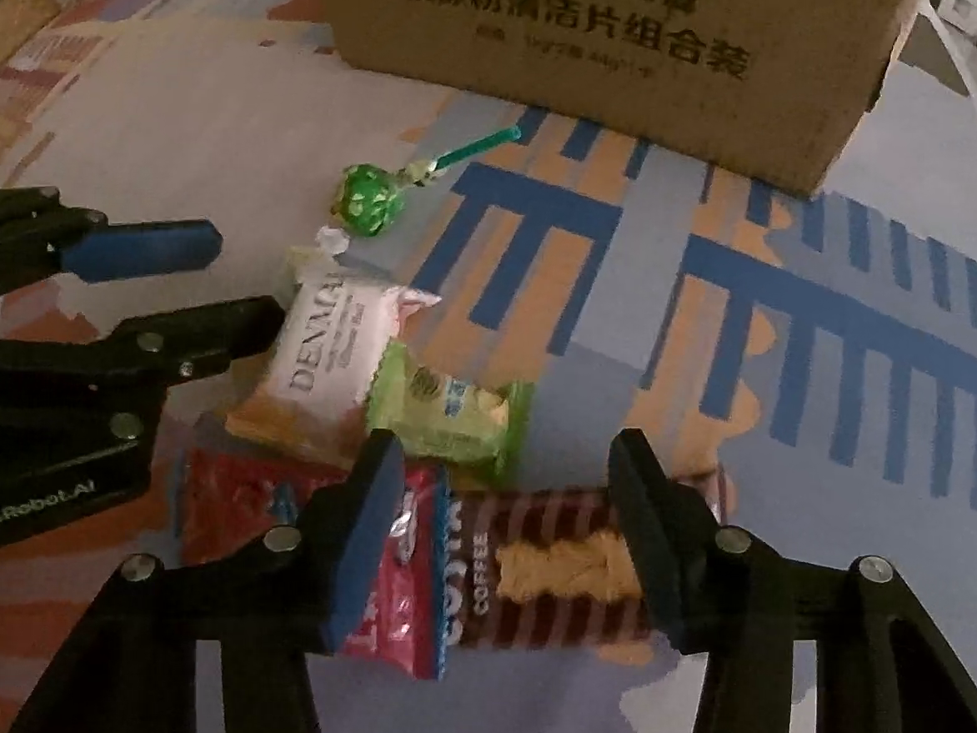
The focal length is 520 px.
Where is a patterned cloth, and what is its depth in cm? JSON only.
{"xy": [862, 377], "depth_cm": 14.4}
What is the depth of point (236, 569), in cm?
6.4
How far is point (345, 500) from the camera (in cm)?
8.4
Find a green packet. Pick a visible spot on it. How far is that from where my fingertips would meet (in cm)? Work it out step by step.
Where the fingertips would meet: pixel (510, 444), depth ≈ 12.9 cm
Green packet: pixel (440, 414), depth ≈ 12.8 cm
Ahead = object depth - fingertip depth = 12.8 - 12.9 = -0.1 cm
Right of the fingertips ≈ -1.8 cm
Down from the fingertips ≈ -0.8 cm
Straight-line distance = sqrt(ahead^2 + right^2 + down^2) = sqrt((-0.1)^2 + (-1.8)^2 + (-0.8)^2) = 2.0 cm
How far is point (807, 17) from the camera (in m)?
0.118
